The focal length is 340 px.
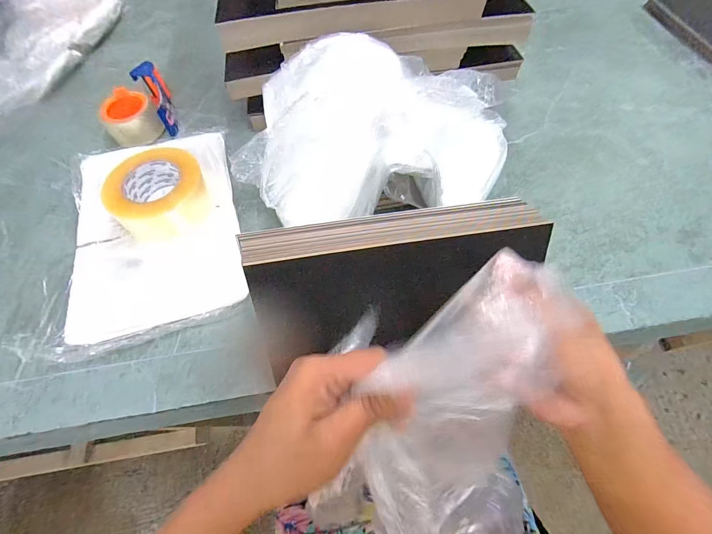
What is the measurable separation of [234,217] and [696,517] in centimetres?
54.9

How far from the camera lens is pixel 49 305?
459mm

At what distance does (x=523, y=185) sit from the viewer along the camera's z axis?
20.83 inches

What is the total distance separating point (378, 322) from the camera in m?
0.274

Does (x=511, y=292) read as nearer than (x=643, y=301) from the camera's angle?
Yes

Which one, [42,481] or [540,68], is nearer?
[540,68]

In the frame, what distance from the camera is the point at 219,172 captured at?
21.49 inches

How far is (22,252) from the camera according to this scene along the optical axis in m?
0.515

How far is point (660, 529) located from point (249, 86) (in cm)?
67.9

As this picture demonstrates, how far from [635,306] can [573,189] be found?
0.192 m

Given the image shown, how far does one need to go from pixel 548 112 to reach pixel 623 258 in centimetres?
30.1

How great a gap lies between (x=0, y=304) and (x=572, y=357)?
66.7 centimetres

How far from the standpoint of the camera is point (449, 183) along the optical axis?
16.29 inches

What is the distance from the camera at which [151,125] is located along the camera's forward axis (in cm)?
59.5

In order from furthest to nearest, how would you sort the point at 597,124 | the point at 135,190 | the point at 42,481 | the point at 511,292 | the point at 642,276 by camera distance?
the point at 42,481
the point at 597,124
the point at 135,190
the point at 642,276
the point at 511,292

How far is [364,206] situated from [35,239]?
51.5cm

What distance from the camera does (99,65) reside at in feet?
2.448

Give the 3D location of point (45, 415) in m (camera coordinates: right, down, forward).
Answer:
(-0.363, 0.173, 0.399)

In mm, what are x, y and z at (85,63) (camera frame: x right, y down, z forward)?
(-592, -445, 747)

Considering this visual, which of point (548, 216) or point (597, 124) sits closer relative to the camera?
point (548, 216)

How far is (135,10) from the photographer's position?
0.874 meters

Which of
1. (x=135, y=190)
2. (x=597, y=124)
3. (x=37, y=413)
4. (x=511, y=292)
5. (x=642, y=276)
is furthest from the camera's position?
(x=597, y=124)

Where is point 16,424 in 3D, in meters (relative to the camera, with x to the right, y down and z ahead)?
(-0.395, 0.184, 0.398)
